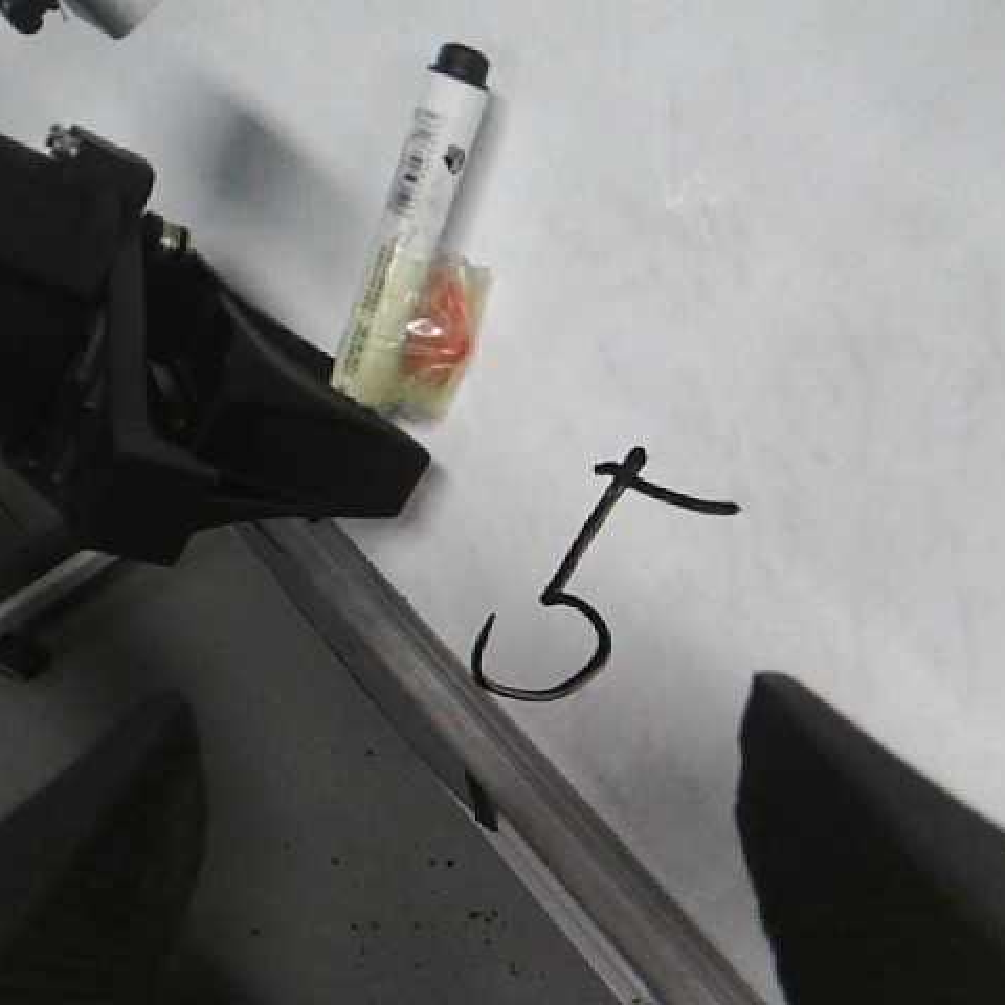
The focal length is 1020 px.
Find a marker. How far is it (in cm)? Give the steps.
Location: (438, 145)
Edges: (383, 215), (441, 233)
Size in pixels = √((441 − 383)² + (233 − 215)²) = 61 px
True size ≈ 1.5 cm
Distance = focal length × true size / size in pixels = 1020 × 1.5 / 61 = 25.1 cm
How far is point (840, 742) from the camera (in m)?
0.095
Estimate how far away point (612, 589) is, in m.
0.255
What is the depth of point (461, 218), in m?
0.275
